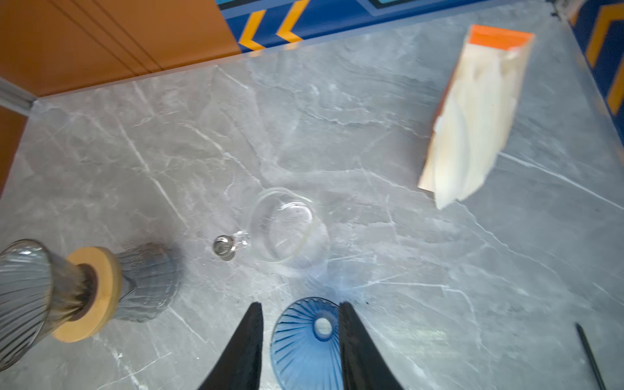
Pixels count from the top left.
(1) Need the farther of the blue dripper @ 304,340 and point 112,82 from the camera.
Solution: point 112,82
(2) Quick check: how far is point 537,353 from the orange pack @ 473,117? Give it in meters. No need to be exact. Digits only.
Solution: 0.26
(3) Roughly how far is the blue dripper @ 304,340 from point 112,82 in the actual scene? Give it in meters. No need to be exact. Digits only.
Solution: 0.66
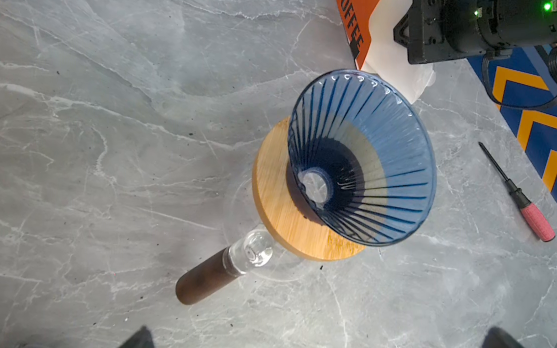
(4) Need the farther of the dripper @ 364,153 and point 379,67 from the camera.
Solution: point 379,67
(5) Quick check: how far is the dripper @ 364,153 from point 379,67? Give it in meters. No need to be exact. Digits only.
Solution: 0.23
(6) Roughly how far is point 362,270 from point 230,117 in the actual scene? Give it in meters. No need to be exact. Digits only.
Solution: 0.20
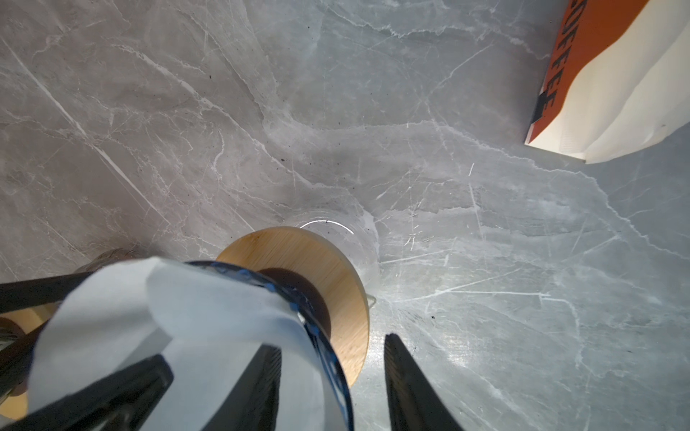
(7) Need the farther of point 526,131 and point 266,47 from the camera.
Solution: point 266,47
(8) Quick check: how far is point 147,371 from point 172,63? Give it in meters. No need to be exact. Digits only.
Solution: 0.30
(9) Roughly how far is point 281,412 from point 266,47 in the actual scene? Give it in meters. No need to be exact. Digits only.
Solution: 0.28
